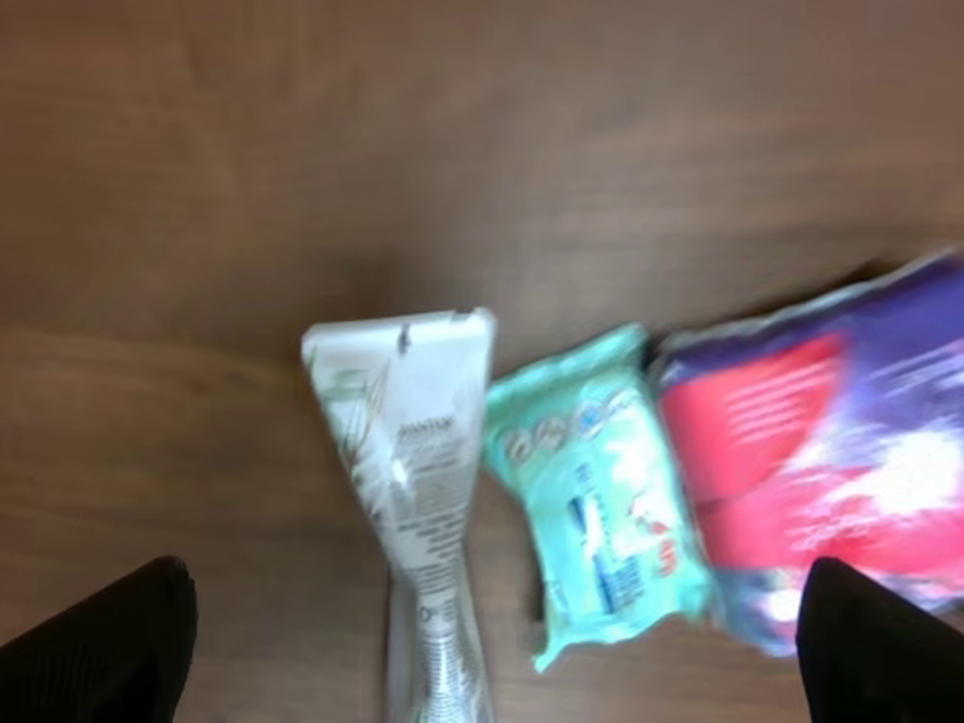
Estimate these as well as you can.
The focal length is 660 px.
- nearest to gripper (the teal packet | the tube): tube
